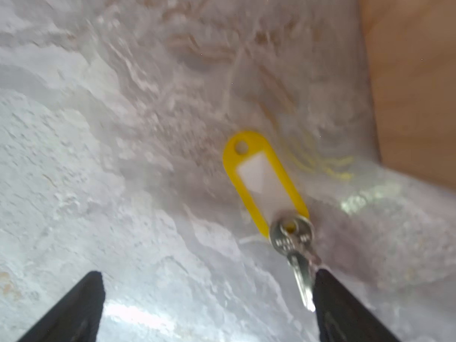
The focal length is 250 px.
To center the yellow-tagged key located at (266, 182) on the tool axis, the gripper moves 0.028 metres right and 0.023 metres up.
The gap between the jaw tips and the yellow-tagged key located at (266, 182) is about 0.046 metres.
